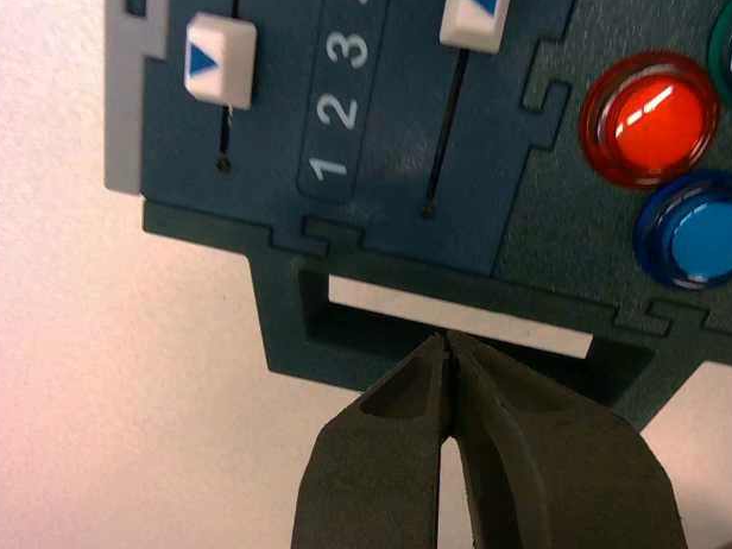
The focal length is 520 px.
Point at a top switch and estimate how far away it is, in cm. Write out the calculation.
Location: (467, 31)
Endpoints: (446, 6), (505, 17)
Span in pixels = sqrt((505 - 446)^2 + (17 - 6)^2) = 60 px
Real span ≈ 1.3 cm
Depth = focal length * real span / span in pixels = 520 * 1.3 / 60 = 11.3 cm
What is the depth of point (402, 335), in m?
0.169
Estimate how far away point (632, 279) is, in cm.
14.2
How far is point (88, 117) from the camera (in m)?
0.219
